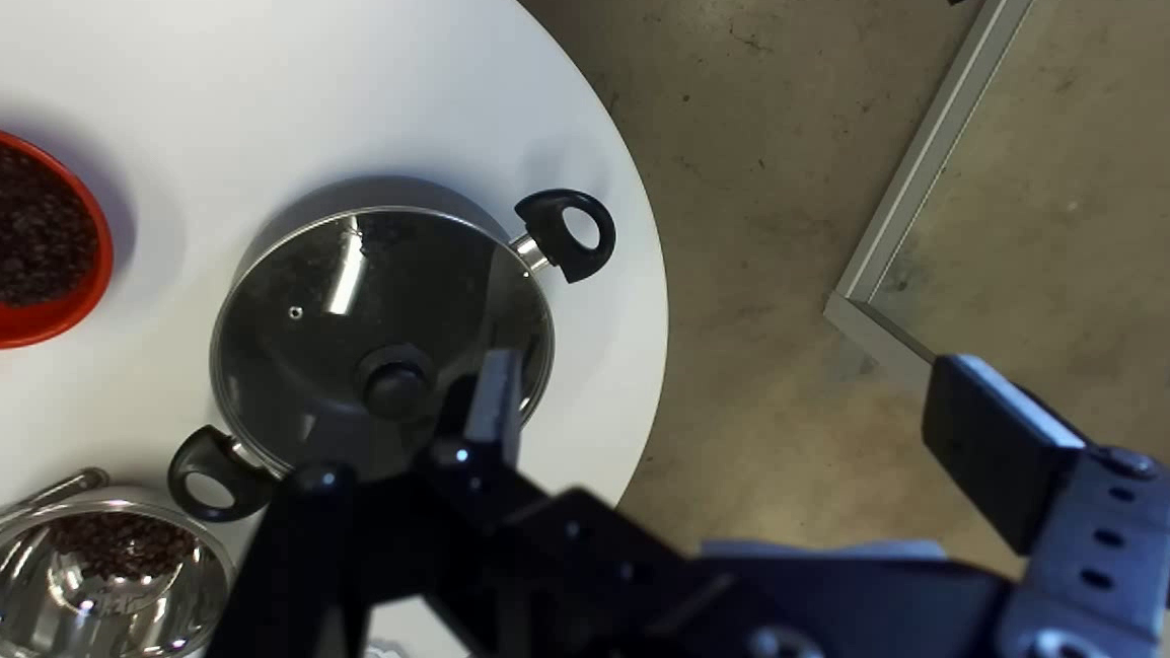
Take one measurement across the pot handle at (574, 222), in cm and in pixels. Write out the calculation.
Real size: about 5.6 cm
Edges: (540, 250), (599, 203)
Apparent size = sqrt((599 - 540)^2 + (250 - 203)^2) = 75 px
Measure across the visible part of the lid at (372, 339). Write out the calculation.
Real size: about 24.1 cm
Edges: (223, 410), (527, 267)
Apparent size = sqrt((527 - 223)^2 + (410 - 267)^2) = 336 px
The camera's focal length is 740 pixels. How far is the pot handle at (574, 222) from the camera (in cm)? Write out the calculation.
Distance = focal length * real size / apparent size = 740 * 5.6 / 75 = 55.3 cm
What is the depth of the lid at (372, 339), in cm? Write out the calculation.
Distance = focal length * real size / apparent size = 740 * 24.1 / 336 = 53.1 cm
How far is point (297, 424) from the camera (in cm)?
55.7
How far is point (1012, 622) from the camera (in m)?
0.08
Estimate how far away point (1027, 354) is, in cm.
201.6
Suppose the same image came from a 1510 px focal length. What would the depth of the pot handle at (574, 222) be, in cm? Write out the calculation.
Distance = focal length * real size / apparent size = 1510 * 5.6 / 75 = 112.7 cm
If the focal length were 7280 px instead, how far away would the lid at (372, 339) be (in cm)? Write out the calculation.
Distance = focal length * real size / apparent size = 7280 * 24.1 / 336 = 522.2 cm
